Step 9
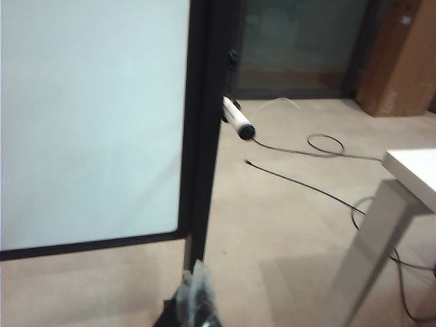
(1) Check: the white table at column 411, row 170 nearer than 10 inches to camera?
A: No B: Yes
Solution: A
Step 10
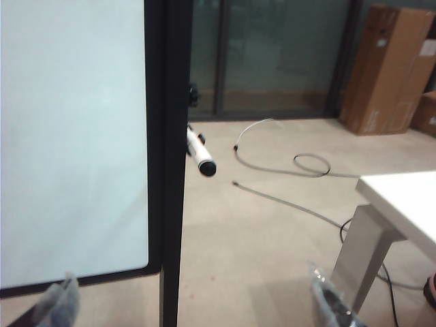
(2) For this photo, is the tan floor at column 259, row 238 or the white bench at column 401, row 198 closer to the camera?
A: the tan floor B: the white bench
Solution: B
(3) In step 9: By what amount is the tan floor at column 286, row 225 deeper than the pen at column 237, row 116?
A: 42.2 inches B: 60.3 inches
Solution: A
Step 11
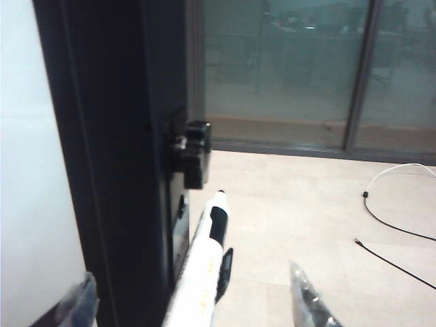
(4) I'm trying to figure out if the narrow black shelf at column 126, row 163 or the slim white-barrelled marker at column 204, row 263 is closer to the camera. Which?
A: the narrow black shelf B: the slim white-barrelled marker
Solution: A
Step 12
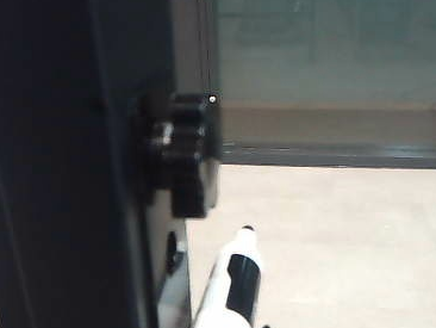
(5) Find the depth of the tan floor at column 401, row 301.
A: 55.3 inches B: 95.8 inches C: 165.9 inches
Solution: A
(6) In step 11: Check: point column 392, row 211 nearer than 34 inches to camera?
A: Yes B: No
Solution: B
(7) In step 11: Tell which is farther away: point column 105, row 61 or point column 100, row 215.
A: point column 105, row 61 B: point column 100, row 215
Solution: B
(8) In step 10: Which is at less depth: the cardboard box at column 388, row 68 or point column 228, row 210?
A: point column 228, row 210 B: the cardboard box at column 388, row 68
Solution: A
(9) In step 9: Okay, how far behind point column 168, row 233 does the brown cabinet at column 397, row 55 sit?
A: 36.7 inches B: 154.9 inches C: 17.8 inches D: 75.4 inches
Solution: D
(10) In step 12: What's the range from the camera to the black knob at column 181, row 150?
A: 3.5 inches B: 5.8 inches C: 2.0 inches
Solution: A
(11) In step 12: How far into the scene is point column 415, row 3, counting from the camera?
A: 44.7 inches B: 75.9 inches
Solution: B
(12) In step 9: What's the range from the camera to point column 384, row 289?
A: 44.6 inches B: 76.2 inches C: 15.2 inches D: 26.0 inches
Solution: A
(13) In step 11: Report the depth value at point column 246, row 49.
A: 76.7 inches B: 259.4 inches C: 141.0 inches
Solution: A
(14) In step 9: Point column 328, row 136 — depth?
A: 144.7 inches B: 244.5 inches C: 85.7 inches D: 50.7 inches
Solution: C
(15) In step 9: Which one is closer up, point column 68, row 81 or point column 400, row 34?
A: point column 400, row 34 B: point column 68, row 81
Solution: B
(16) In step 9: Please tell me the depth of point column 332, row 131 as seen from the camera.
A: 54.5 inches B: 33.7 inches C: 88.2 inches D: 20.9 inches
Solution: C
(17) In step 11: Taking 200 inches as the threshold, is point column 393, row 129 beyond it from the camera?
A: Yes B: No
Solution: B
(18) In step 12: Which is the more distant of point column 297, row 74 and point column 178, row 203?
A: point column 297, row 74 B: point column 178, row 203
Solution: A
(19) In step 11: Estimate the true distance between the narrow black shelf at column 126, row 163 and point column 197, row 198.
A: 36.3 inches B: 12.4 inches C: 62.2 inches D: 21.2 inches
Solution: C
